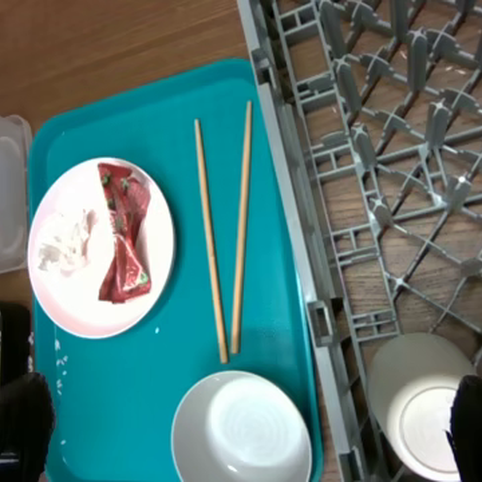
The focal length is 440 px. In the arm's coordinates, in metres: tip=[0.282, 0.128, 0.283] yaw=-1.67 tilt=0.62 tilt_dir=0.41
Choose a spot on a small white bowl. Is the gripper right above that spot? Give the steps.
Small white bowl: pixel (241, 439)
Spot straight below the gripper: (363, 316)
Offset right in the image ~ -0.109 m
Offset up in the image ~ -0.113 m
Image right, in the arm's axes = (cos(yaw), sin(yaw)) = (cos(-1.67), sin(-1.67)) = (-0.099, -0.995)
Image up, in the arm's axes = (-sin(yaw), cos(yaw)) = (0.995, -0.099)
Move = offset right * image right + offset up * image up = -0.109 * (-0.099, -0.995) + (-0.113) * (0.995, -0.099) = (-0.102, 0.120) m
Target = tip + move = (0.282, 0.128) + (-0.102, 0.120) = (0.180, 0.248) m
Distance to move = sqrt((-0.102)**2 + 0.120**2) = 0.157 m
Lined up (within 0.02 m)? 0.157 >= 0.02, so no
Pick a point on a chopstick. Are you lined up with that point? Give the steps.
Chopstick: pixel (198, 142)
Spot straight below the gripper: (363, 316)
Offset right in the image ~ -0.158 m
Offset up in the image ~ 0.167 m
Image right, in the arm's axes = (cos(yaw), sin(yaw)) = (cos(-1.67), sin(-1.67)) = (-0.099, -0.995)
Image up, in the arm's axes = (-sin(yaw), cos(yaw)) = (0.995, -0.099)
Move = offset right * image right + offset up * image up = -0.158 * (-0.099, -0.995) + 0.167 * (0.995, -0.099) = (0.182, 0.141) m
Target = tip + move = (0.282, 0.128) + (0.182, 0.141) = (0.464, 0.269) m
Distance to move = sqrt(0.182**2 + 0.141**2) = 0.230 m
Lined up (within 0.02 m)? 0.230 >= 0.02, so no
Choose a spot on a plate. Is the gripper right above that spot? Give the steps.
Plate: pixel (91, 319)
Spot straight below the gripper: (363, 316)
Offset right in the image ~ -0.277 m
Offset up in the image ~ -0.012 m
Image right, in the arm's axes = (cos(yaw), sin(yaw)) = (cos(-1.67), sin(-1.67)) = (-0.099, -0.995)
Image up, in the arm's axes = (-sin(yaw), cos(yaw)) = (0.995, -0.099)
Move = offset right * image right + offset up * image up = -0.277 * (-0.099, -0.995) + (-0.012) * (0.995, -0.099) = (0.015, 0.277) m
Target = tip + move = (0.282, 0.128) + (0.015, 0.277) = (0.297, 0.405) m
Distance to move = sqrt(0.015**2 + 0.277**2) = 0.277 m
Lined up (within 0.02 m)? 0.277 >= 0.02, so no
